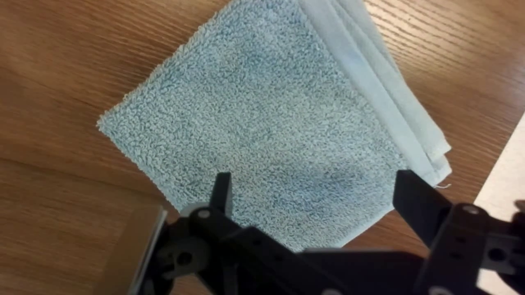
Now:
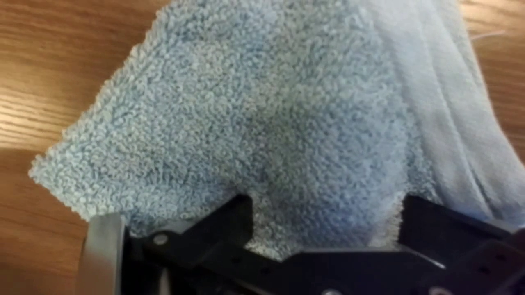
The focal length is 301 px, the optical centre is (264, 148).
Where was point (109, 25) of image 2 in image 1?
out of view
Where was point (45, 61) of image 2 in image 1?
out of view
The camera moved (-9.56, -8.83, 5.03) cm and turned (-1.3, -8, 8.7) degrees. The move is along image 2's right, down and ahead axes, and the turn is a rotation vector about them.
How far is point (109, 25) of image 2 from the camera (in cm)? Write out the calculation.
Match in image 1: out of view, so can't triangulate
Estimated depth ≈ 13.8 cm
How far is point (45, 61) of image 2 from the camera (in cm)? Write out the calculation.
Match in image 1: out of view, so can't triangulate
Estimated depth ≈ 14.4 cm
